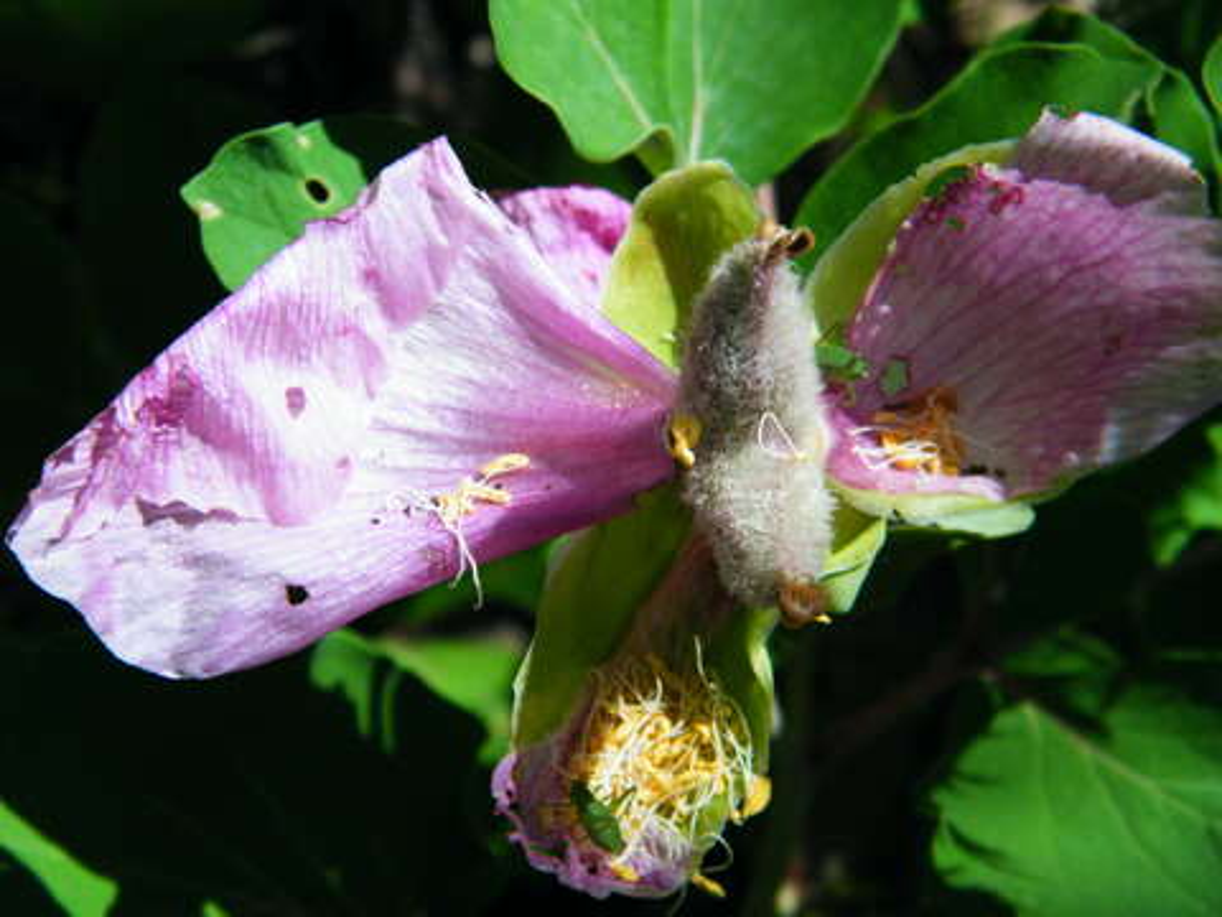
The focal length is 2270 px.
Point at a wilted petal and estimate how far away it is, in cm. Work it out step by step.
Position in the image: (347, 436)
Edges: (42, 584), (596, 314)
Size in pixels = √((596 − 42)² + (584 − 314)²) = 616 px
Real size ≈ 4.5 cm
Distance = focal length × real size ÷ size in pixels = 2270 × 4.5 ÷ 616 = 16.6 cm
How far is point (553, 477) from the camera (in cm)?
17.8
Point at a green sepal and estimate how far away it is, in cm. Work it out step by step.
Position in the image: (591, 607)
Edges: (515, 745), (670, 485)
Size in pixels = √((670 − 515)² + (745 − 485)²) = 303 px
Real size ≈ 2.4 cm
Distance = focal length × real size ÷ size in pixels = 2270 × 2.4 ÷ 303 = 18.0 cm
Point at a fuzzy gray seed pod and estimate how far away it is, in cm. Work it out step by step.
Position in the image: (757, 431)
Edges: (742, 243), (787, 620)
Size in pixels = √((787 − 742)² + (620 − 243)²) = 380 px
Real size ≈ 2.9 cm
Distance = focal length × real size ÷ size in pixels = 2270 × 2.9 ÷ 380 = 17.3 cm
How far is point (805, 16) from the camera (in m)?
0.203
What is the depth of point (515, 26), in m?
0.190
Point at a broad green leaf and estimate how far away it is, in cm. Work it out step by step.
Position in the image: (973, 120)
Edges: (800, 207), (1157, 64)
Size in pixels = √((1157 − 800)² + (207 − 64)²) = 385 px
Real size ≈ 3.3 cm
Distance = focal length × real size ÷ size in pixels = 2270 × 3.3 ÷ 385 = 19.5 cm
